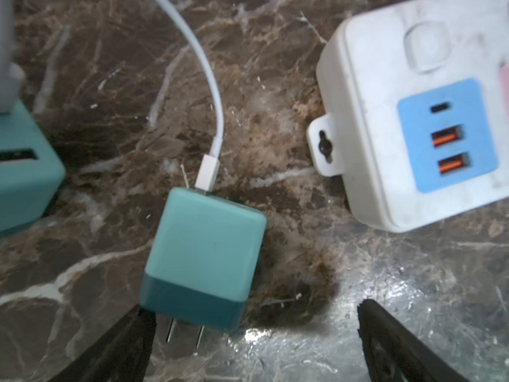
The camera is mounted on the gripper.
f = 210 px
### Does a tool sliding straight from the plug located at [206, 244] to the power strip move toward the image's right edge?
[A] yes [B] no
A

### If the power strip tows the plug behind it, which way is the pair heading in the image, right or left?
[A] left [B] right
B

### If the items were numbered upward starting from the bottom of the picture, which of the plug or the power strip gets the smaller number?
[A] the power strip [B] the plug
B

